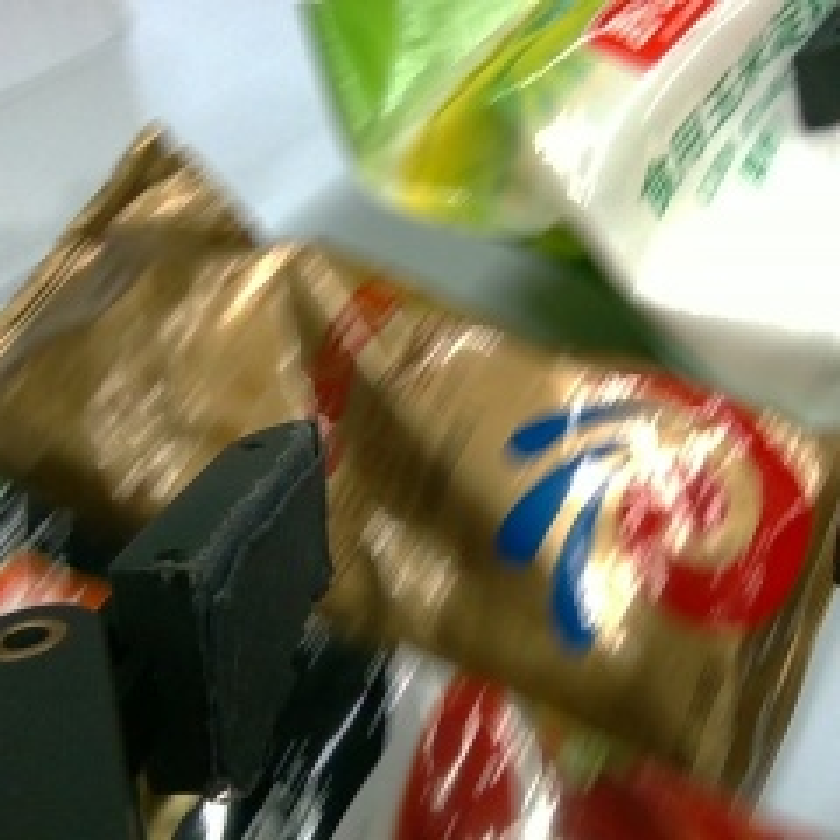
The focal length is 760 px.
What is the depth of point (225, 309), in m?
0.159
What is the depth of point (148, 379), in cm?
15.4
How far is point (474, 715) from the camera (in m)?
0.126
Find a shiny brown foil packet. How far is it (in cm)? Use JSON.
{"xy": [582, 516], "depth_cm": 14.1}
